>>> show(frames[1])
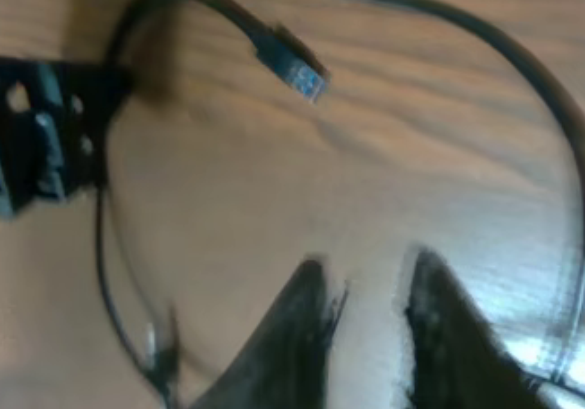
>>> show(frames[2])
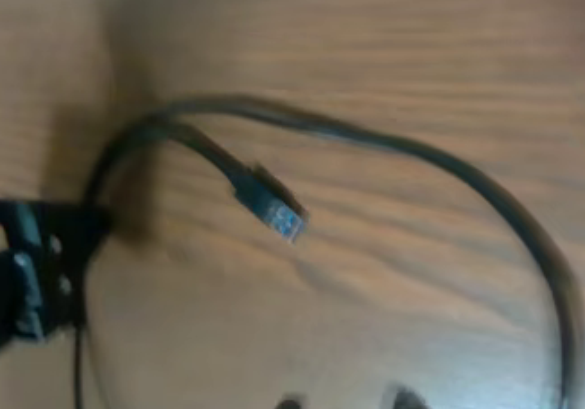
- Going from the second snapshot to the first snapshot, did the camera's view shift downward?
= yes
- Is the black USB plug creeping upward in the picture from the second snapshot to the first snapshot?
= yes
